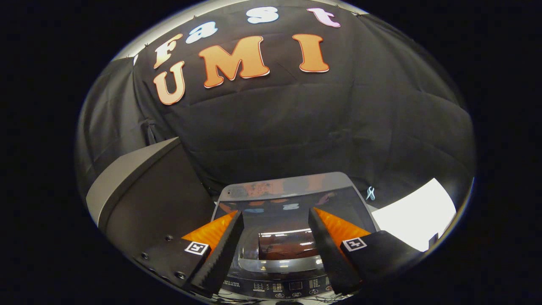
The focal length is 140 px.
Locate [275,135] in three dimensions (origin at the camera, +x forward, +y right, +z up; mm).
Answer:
(759, 5, 124)

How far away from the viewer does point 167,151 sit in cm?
19.5

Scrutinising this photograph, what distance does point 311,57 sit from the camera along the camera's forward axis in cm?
53.0

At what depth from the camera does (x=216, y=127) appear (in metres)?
0.743

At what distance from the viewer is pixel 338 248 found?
65 millimetres

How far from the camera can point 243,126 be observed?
0.740 m

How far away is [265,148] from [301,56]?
65.8 cm

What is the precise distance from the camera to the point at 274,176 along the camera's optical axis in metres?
0.899

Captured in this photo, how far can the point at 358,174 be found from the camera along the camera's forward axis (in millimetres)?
872

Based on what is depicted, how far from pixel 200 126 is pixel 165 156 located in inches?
25.35

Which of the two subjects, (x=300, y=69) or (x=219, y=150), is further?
(x=219, y=150)

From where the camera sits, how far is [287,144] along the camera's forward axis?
782 millimetres

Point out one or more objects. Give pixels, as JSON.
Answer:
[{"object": "dark grey cabinet", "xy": [144, 190]}, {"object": "top-loading washing machine", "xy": [292, 212]}, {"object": "control panel", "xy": [279, 288]}]

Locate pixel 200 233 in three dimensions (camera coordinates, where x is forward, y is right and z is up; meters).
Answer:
(0.088, -0.066, -0.080)

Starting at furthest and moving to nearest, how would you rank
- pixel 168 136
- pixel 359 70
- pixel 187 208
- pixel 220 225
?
pixel 168 136, pixel 359 70, pixel 187 208, pixel 220 225

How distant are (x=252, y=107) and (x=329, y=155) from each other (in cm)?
55.7

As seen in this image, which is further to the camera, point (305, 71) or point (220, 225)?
point (305, 71)

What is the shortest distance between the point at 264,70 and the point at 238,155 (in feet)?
1.952
